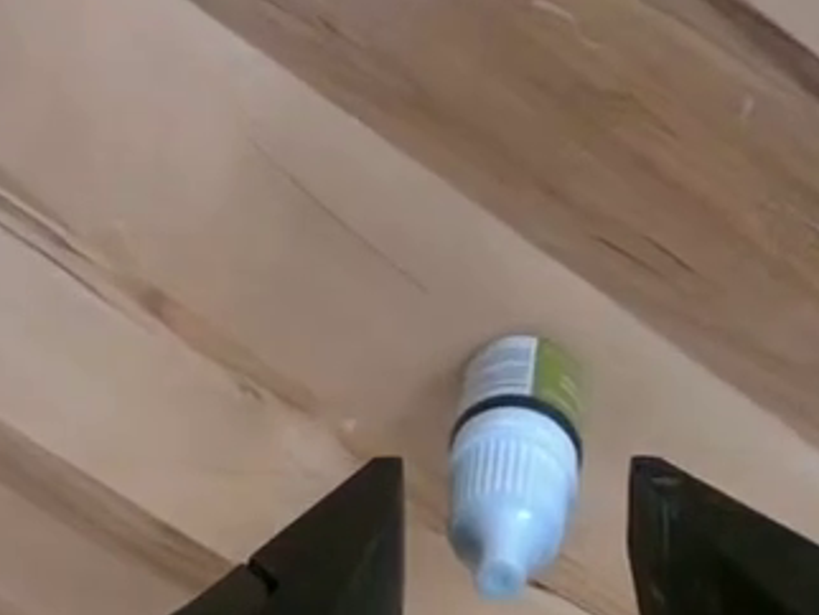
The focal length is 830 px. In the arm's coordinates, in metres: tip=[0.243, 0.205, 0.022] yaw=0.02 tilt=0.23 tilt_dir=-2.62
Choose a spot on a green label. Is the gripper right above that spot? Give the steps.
Green label: at (560, 379)
Going straight down, the gripper lands at: (519, 488)
Offset right in the image ≈ 0.004 m
Offset up in the image ≈ 0.004 m
Image right, in the arm's axes = (cos(yaw), sin(yaw)) = (cos(0.02), sin(0.02)) = (1.000, 0.020)
Image up, in the arm's axes = (-sin(yaw), cos(yaw)) = (-0.020, 1.000)
Move = offset right * image right + offset up * image up = 0.004 * (1.000, 0.020) + 0.004 * (-0.020, 1.000) = (0.004, 0.004) m
New position = tip + move = (0.243, 0.205) + (0.004, 0.004) = (0.247, 0.209) m
Length of the move = sqrt(0.004^2 + 0.004^2) = 0.006 m
Lined up (within 0.02 m)? 0.006 < 0.02, so yes
